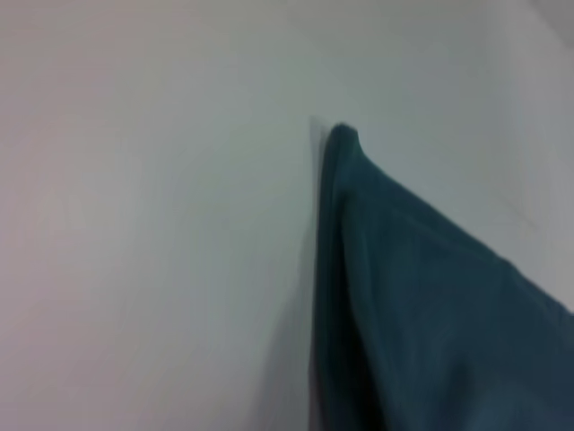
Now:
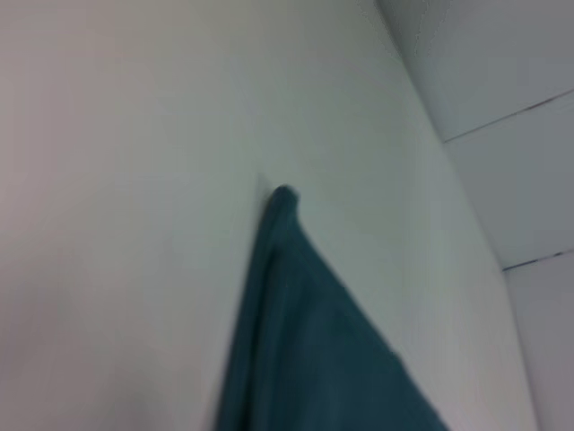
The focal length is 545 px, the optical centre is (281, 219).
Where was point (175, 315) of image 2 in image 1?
[249, 289]
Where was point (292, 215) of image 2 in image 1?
[354, 152]
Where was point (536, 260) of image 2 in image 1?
out of view
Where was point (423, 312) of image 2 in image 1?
[530, 204]
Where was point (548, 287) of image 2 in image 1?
out of view
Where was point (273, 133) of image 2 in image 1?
[320, 68]
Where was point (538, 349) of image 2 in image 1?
out of view
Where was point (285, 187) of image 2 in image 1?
[341, 125]
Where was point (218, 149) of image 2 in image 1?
[261, 109]
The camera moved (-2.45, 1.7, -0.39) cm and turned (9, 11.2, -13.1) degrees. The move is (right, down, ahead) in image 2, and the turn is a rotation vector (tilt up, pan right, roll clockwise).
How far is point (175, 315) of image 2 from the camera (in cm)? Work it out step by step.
In image 1: (249, 289)
Lens distortion: small
With the camera's turn undone = (249, 289) rotated by (-9, -11.2, 13.1) degrees = (111, 360)
Parallax in x = 111 - 175 = -64 px
Pixels from centre = 111 - 281 = -170 px
Depth = (focal length * move right - pixels from centre * move ahead) / parallax = (545 * (-2.45) - (-170) * (-0.39)) / (-64) = (-1335.25 - 66.3) / (-64) = -1401.55 / (-64) = 21.9 cm
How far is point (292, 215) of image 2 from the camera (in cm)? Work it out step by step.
In image 1: (354, 152)
Lens distortion: small
With the camera's turn undone = (354, 152) rotated by (-9, -11.2, 13.1) degrees = (251, 244)
Parallax in x = 251 - 292 = -41 px
Pixels from centre = 251 - 281 = -30 px
Depth = (focal length * move right - pixels from centre * move ahead) / parallax = (545 * (-2.45) - (-30) * (-0.39)) / (-41) = (-1335.25 - 11.7) / (-41) = -1346.95 / (-41) = 32.9 cm
